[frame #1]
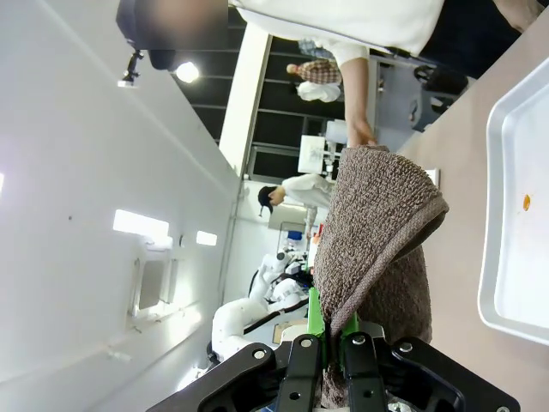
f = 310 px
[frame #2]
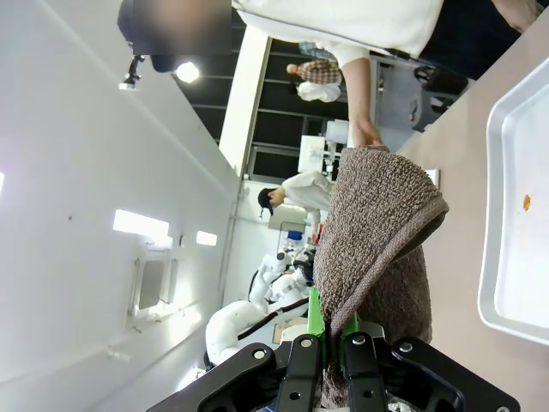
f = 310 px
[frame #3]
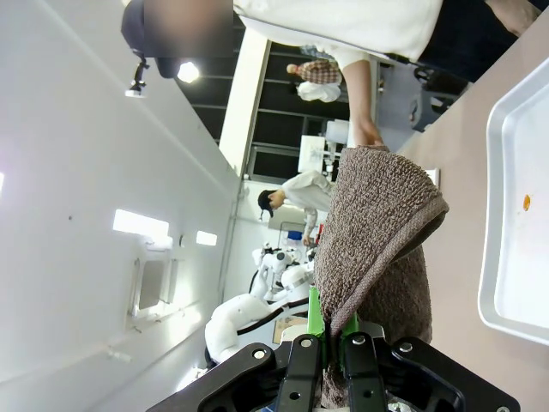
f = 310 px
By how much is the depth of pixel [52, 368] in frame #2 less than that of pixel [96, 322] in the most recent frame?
57.4 cm
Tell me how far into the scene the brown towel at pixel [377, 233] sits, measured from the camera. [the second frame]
12.7 cm
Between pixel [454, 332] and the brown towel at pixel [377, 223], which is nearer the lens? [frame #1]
the brown towel at pixel [377, 223]
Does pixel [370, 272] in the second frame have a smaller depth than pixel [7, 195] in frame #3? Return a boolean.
true
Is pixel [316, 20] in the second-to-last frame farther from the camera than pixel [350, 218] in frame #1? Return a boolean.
true
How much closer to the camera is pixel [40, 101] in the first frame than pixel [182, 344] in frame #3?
265.1 cm
